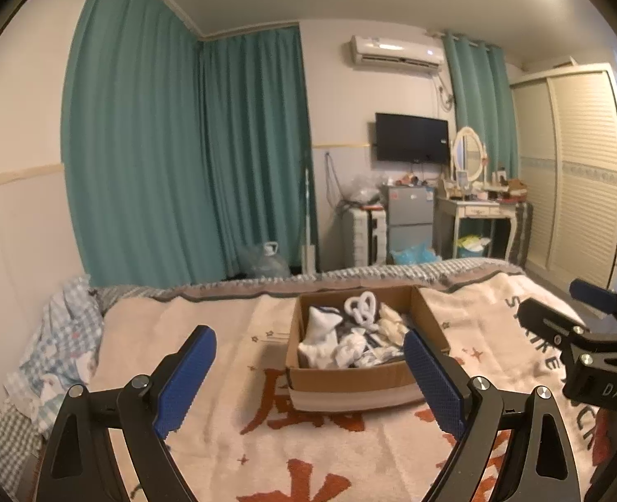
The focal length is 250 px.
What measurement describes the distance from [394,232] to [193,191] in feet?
5.064

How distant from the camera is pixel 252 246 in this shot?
225.8cm

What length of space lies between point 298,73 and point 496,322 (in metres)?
2.285

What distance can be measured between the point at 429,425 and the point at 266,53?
260.3 cm

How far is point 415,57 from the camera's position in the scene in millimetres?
1600

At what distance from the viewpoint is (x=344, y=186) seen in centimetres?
213.7

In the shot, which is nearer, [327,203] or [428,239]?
[428,239]

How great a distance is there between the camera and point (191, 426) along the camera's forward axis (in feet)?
0.984

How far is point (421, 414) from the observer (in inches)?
11.16

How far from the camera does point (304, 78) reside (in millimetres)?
1854

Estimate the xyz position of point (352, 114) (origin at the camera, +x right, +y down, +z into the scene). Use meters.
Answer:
(0.379, -1.175, 1.948)

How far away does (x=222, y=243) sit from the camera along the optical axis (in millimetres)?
2226

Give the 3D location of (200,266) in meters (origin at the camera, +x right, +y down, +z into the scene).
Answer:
(-0.798, 0.112, 1.761)

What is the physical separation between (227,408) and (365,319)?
27.0cm

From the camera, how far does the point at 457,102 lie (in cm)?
181.8

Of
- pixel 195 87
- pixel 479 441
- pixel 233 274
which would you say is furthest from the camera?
pixel 233 274

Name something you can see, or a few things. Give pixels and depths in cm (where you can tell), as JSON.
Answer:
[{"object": "white pretzel-shaped plush", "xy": [362, 307], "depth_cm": 40.5}, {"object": "water jug", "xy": [269, 263]}, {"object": "bed stand teal curtains", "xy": [186, 156], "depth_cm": 161.5}, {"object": "open cardboard box", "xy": [351, 381], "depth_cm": 27.5}, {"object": "crumpled checked quilt", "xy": [59, 342]}]

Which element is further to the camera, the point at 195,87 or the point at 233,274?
the point at 233,274
